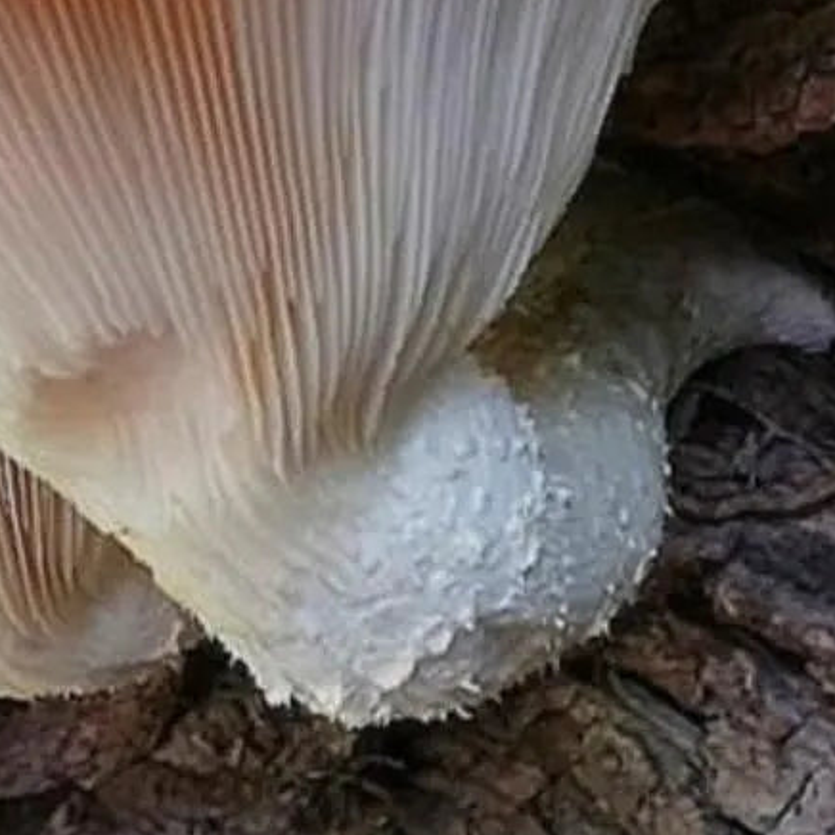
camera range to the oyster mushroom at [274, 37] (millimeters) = 302
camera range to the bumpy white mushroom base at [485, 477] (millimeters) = 342
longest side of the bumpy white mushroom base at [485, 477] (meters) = 0.06
